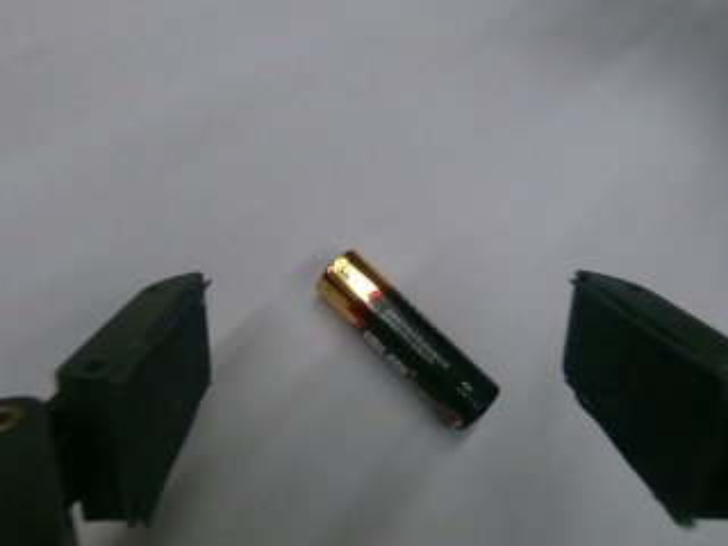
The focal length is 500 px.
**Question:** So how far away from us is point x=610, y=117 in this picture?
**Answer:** 0.191 meters

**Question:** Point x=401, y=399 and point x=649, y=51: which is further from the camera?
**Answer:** point x=649, y=51

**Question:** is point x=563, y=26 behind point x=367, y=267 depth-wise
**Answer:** yep

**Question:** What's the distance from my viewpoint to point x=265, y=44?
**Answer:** 0.169 meters

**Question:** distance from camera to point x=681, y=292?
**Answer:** 0.160 meters

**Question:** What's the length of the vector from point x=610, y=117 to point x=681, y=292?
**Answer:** 0.072 meters

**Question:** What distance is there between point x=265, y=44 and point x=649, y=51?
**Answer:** 0.164 meters

